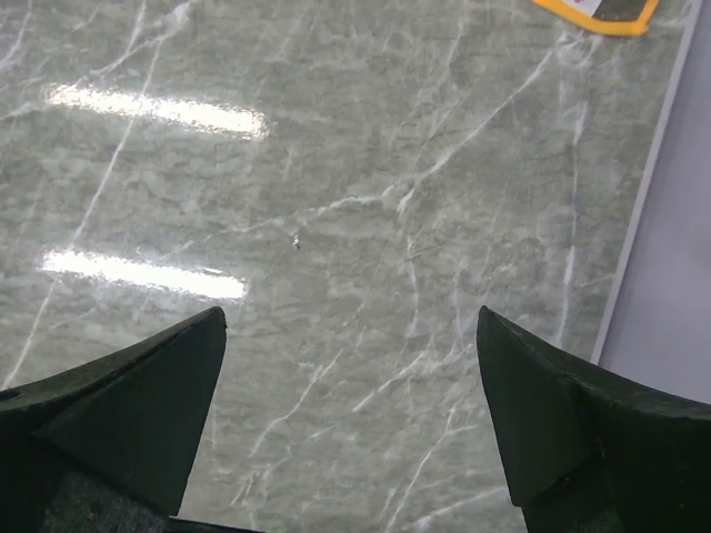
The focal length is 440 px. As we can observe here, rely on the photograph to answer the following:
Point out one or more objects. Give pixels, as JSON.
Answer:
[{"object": "orange towel", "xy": [600, 10]}]

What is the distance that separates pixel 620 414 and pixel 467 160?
11.48 inches

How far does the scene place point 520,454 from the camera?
0.107m

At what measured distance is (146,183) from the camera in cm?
34.3

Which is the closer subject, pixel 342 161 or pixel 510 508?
pixel 342 161

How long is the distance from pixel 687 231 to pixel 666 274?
0.035 metres

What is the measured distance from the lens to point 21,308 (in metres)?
0.366

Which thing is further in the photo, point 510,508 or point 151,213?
point 510,508

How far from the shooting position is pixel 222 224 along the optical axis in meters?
0.348

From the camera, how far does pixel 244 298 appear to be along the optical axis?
1.180ft

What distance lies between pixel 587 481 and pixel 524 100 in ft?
1.013

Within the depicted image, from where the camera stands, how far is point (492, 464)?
1.269ft

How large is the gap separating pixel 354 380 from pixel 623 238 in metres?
0.248

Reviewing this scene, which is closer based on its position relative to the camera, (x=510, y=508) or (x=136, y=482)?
(x=136, y=482)

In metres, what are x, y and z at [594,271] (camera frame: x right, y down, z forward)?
(0.186, 0.006, 0.350)

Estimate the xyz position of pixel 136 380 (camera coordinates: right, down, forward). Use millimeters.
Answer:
(-49, 25, 93)

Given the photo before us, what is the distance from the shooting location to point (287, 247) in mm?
351

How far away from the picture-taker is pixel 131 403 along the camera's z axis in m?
0.091
